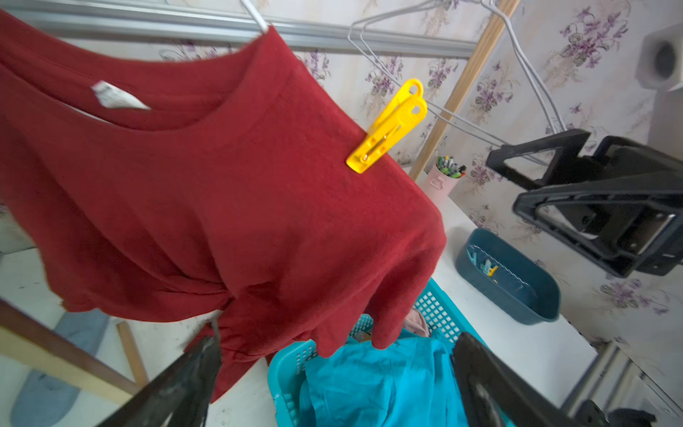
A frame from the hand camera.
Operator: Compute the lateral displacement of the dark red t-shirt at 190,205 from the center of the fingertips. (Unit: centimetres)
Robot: 13.1 centimetres to the left.
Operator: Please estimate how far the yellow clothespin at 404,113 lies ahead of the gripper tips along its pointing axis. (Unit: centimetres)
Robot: 6.3 centimetres.
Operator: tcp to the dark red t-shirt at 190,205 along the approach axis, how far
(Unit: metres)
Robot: 0.132 metres.
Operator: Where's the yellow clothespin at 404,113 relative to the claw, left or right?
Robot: Right.
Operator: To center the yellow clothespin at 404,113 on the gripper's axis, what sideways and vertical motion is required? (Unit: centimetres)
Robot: 3.3 centimetres to the right, then 7.5 centimetres up.
